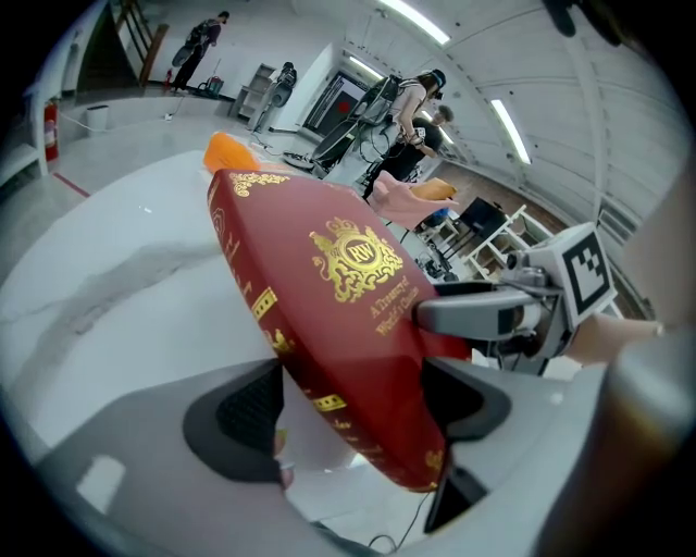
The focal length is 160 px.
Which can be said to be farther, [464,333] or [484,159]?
[484,159]

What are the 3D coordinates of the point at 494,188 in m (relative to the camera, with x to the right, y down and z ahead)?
(3.529, -2.225, 3.045)

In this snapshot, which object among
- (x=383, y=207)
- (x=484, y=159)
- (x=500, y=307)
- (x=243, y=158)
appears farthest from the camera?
(x=484, y=159)

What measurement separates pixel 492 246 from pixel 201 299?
338.7cm

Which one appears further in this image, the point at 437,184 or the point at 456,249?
the point at 456,249

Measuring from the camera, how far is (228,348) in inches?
4.50

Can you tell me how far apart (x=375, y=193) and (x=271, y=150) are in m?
1.589

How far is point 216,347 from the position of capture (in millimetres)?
108

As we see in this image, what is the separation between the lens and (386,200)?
140.3 centimetres

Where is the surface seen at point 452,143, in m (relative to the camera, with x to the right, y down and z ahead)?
(2.714, -3.669, 3.301)

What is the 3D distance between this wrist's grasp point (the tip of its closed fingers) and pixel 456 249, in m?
4.094

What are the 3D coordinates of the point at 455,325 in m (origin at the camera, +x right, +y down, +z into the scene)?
(0.068, 0.033, 0.097)

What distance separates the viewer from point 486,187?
3.237 meters

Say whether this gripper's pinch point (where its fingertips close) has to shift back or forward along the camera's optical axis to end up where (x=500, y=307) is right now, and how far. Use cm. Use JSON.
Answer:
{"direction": "back", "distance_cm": 2.8}

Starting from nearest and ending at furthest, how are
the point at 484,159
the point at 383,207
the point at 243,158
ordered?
the point at 243,158 → the point at 383,207 → the point at 484,159

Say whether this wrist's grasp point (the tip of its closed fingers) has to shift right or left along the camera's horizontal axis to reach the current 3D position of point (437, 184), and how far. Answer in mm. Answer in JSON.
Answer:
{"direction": "right", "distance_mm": 870}

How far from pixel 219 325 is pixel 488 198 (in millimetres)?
4995

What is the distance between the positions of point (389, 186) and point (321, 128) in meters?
6.554

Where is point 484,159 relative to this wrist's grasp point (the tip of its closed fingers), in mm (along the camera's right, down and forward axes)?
(3625, -3331, 3100)

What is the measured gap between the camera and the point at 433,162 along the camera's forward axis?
4.958 metres

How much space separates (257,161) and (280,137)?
3.783 meters

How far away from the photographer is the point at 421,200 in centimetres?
137.2

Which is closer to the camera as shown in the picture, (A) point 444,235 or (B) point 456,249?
(B) point 456,249

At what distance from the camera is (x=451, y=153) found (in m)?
4.302

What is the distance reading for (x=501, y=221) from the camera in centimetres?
241.7

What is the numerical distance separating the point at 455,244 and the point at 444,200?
2.517 m

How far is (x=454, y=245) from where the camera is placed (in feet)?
11.413
